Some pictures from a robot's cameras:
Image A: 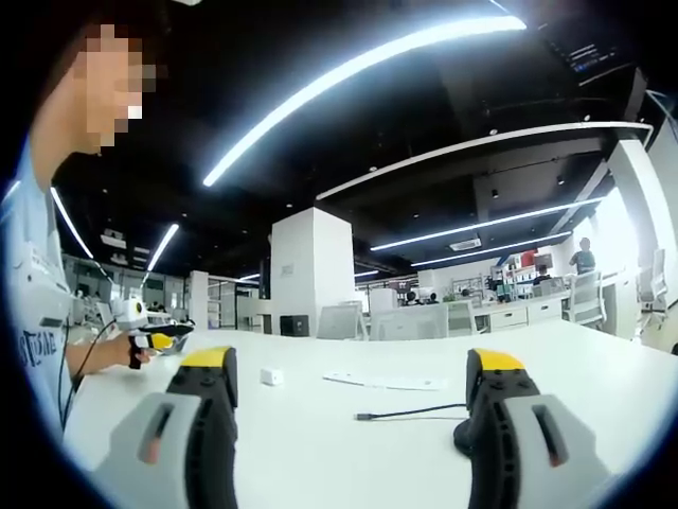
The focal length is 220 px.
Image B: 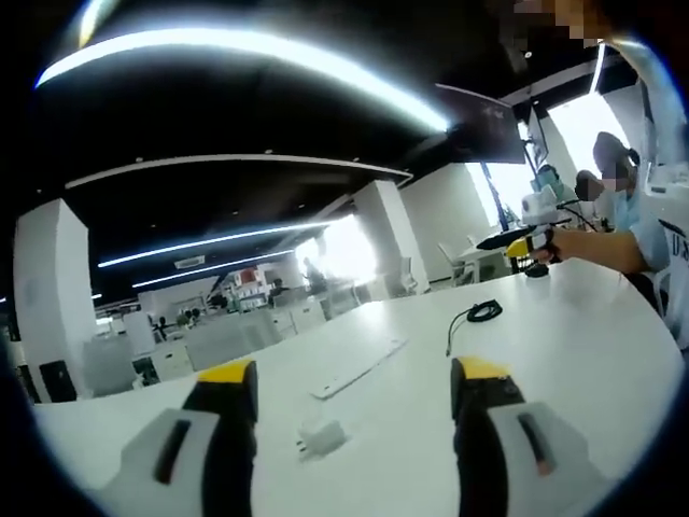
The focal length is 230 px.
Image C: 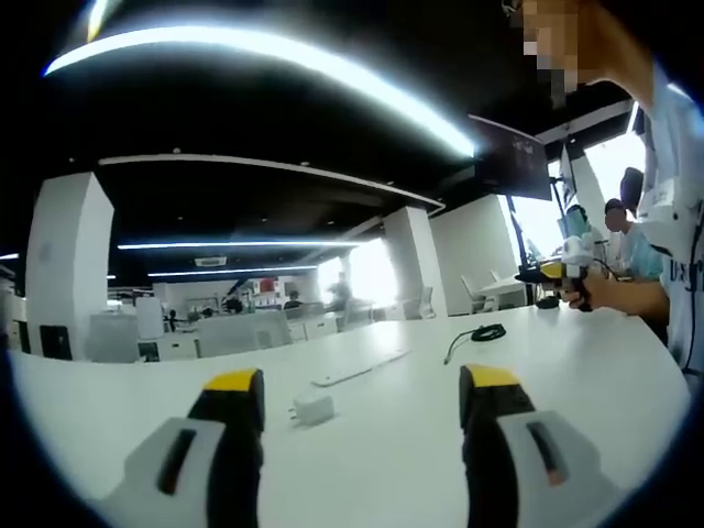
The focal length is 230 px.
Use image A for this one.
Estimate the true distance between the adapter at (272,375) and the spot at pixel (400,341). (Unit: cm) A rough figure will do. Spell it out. seventy-three centimetres
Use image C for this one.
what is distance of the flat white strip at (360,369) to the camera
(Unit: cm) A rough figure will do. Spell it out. forty-nine centimetres
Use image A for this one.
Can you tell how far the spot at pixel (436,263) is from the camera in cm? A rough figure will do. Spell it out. five hundred seventy-three centimetres
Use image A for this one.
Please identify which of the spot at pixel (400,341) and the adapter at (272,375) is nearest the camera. the adapter at (272,375)
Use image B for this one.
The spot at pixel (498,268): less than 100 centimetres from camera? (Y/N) N
